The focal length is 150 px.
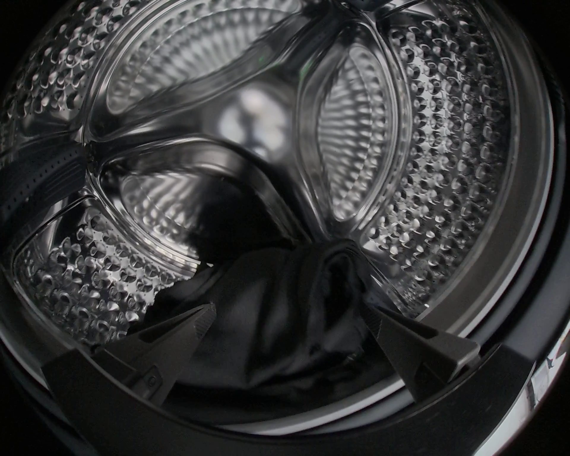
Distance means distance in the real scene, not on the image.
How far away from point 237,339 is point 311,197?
18.5 centimetres

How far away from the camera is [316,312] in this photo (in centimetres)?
9.7

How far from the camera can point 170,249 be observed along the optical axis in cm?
21.6

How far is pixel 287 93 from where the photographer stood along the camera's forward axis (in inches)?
5.03

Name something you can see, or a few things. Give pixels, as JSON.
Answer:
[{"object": "black garment", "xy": [279, 314]}]

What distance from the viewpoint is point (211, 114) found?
128 millimetres

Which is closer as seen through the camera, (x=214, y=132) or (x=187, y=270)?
(x=214, y=132)

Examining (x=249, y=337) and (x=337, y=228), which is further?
(x=337, y=228)

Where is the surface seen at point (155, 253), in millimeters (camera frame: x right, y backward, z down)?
(-208, -201, 43)

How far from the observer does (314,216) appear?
0.228m

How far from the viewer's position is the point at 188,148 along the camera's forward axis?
0.148m

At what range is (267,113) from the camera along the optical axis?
0.458 feet

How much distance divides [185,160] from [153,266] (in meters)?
0.174

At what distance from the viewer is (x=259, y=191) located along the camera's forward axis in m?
0.194

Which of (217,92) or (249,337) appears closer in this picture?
(249,337)

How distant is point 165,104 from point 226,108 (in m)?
0.072

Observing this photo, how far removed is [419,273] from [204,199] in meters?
0.355

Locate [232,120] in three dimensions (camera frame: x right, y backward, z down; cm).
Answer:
(-5.5, -13.7, -11.2)
